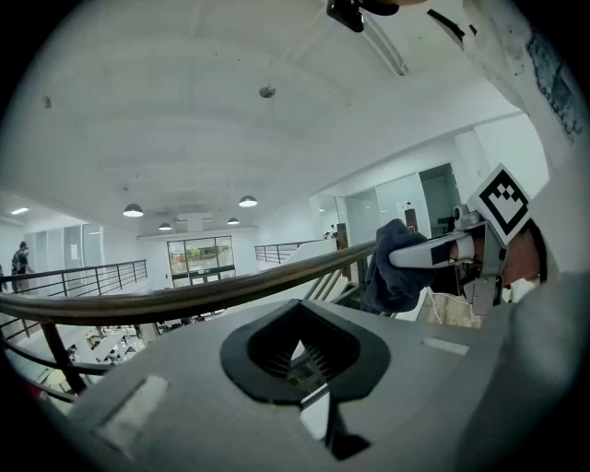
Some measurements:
Subtracting the depth of point 200,310 from that of point 280,138 gives 2.75m.
Going straight from point 386,132 to point 335,203 covers 2.96m.
Point 386,132 appears at a camera distance of 1.68m.
The z-distance from the camera to point 340,273 is 2.72m.
Checking point 335,203 against point 220,145, the farther from the camera turns out to be point 335,203.
